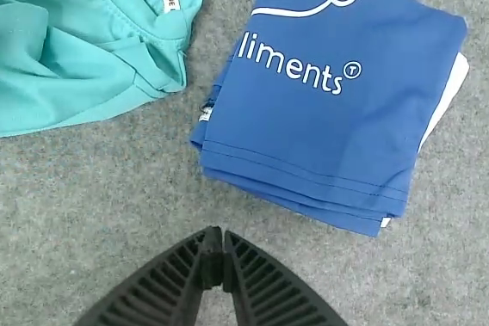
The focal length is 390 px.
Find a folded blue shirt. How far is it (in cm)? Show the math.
Position in the image: (343, 115)
Edge pixels: (234, 50), (426, 138)
Span in the image = √((426 - 234)² + (138 - 50)²) = 211 px
Physical span ≈ 14.4 cm
Distance = focal length × physical span / span in the image = 390 × 14.4 / 211 = 26.6 cm
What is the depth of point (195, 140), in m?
0.252
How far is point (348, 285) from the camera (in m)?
0.316
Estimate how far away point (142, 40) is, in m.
0.251
